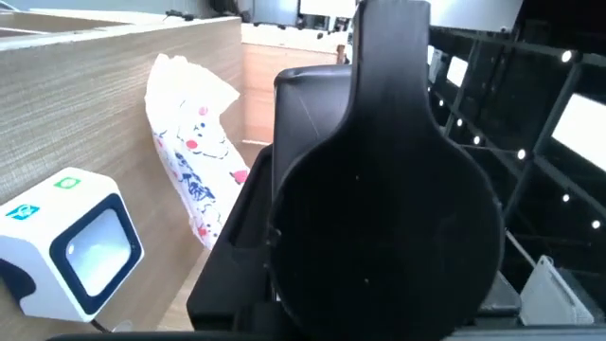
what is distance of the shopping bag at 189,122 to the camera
37.5 cm

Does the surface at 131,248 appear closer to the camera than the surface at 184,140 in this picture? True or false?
true

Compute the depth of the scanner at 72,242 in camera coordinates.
25.4 cm

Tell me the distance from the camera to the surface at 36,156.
26.7 cm

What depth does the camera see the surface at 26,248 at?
23.5 cm

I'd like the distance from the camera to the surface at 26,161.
26.0 cm

